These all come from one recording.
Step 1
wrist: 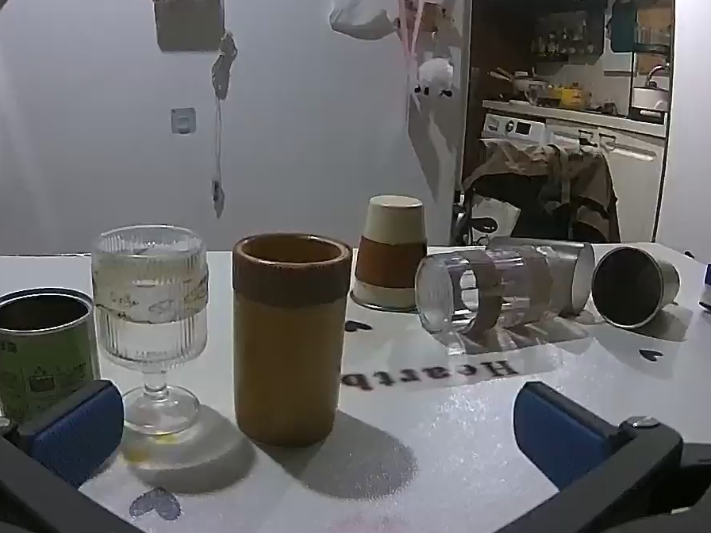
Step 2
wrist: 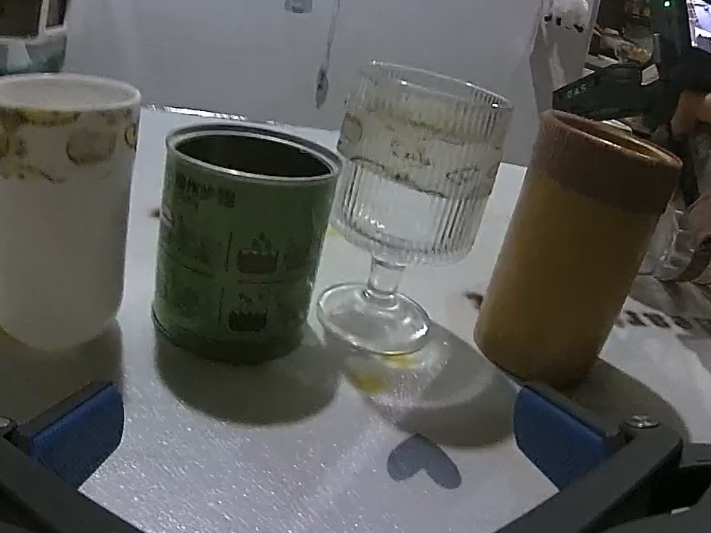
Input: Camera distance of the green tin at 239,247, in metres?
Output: about 0.226m
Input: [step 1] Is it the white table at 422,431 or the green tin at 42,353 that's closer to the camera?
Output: the green tin
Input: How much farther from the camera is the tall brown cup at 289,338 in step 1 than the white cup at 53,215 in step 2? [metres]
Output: 0.149m
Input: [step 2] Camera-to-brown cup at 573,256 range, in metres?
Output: about 0.248m
